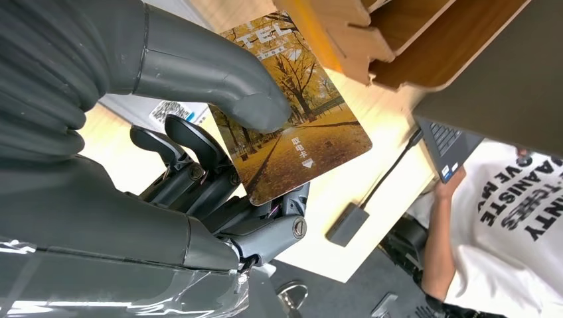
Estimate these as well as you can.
For this image, determine the depth of pixel (488, 52). Give it in inches. A rough figure will do. Just the number.
Answer: 12
